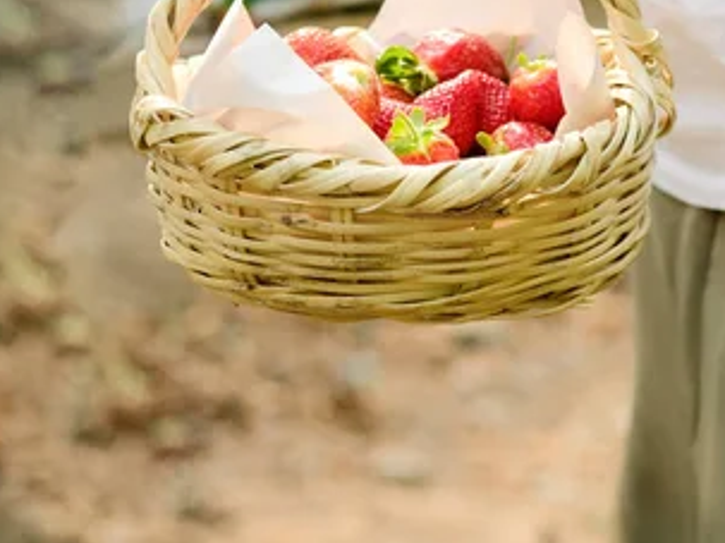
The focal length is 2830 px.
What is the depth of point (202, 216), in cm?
123.5
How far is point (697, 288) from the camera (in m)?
1.515
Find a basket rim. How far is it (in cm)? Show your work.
Position in the image: (400, 173)
Endpoints: (147, 154), (659, 120)
Apparent size = √((659 - 147)² + (154 - 120)²) = 513 px
Real size ≈ 22.2 cm
Depth = focal length × real size / apparent size = 2830 × 22.2 / 513 = 122.5 cm
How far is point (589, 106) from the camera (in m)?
1.278
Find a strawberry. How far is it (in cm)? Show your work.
Position in the image: (441, 60)
Endpoints: (376, 68), (498, 53)
Apparent size = √((498 - 376)² + (68 - 53)²) = 123 px
Real size ≈ 6.1 cm
Depth = focal length × real size / apparent size = 2830 × 6.1 / 123 = 140.3 cm
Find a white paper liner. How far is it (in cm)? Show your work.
Position in the image: (412, 10)
Endpoints: (183, 101), (575, 1)
Apparent size = √((575 - 183)² + (101 - 1)²) = 405 px
Real size ≈ 20.4 cm
Depth = focal length × real size / apparent size = 2830 × 20.4 / 405 = 142.5 cm
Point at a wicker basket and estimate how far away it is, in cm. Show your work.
Position in the image: (395, 206)
Endpoints: (132, 135), (644, 202)
Apparent size = √((644 - 132)² + (202 - 135)²) = 516 px
Real size ≈ 22.3 cm
Depth = focal length × real size / apparent size = 2830 × 22.3 / 516 = 122.3 cm
